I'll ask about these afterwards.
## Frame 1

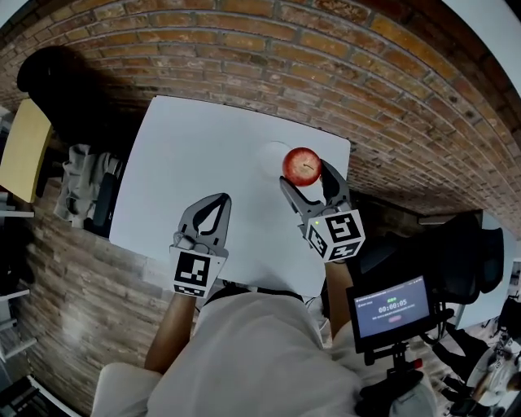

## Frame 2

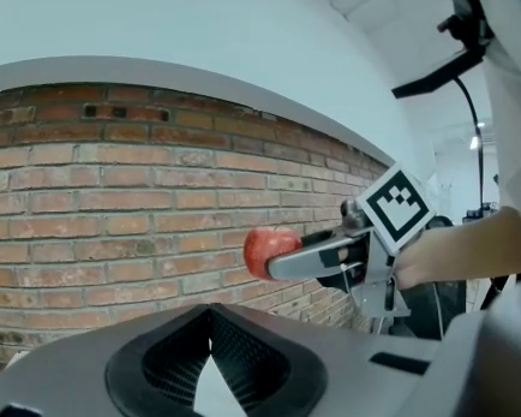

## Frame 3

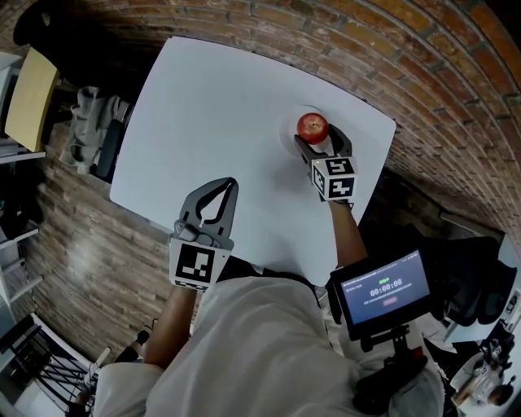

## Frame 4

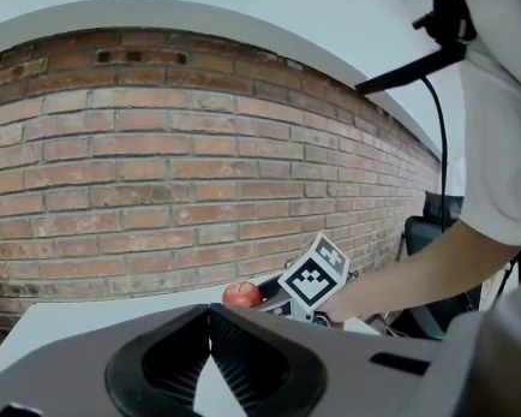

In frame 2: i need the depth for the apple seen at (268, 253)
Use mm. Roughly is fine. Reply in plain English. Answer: Seen from the camera, the apple seen at (268, 253) lies at a depth of 214 millimetres.
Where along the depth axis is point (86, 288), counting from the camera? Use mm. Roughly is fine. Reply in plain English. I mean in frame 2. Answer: Point (86, 288) is at a depth of 268 millimetres.
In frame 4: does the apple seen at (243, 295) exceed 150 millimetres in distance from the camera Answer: yes
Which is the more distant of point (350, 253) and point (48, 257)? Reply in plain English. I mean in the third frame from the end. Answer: Between point (48, 257) and point (350, 253), the one that lies farther from the camera is point (48, 257).
